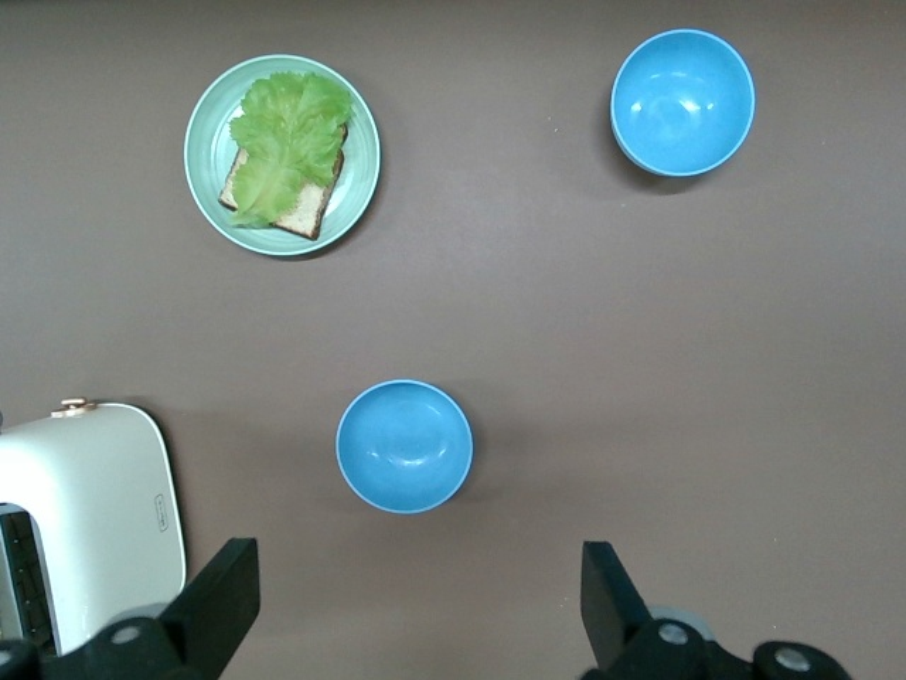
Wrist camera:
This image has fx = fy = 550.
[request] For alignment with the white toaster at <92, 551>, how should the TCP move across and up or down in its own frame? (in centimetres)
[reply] 29.9 cm left, 13.7 cm down.
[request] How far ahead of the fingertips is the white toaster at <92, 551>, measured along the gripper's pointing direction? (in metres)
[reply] 0.285 m.
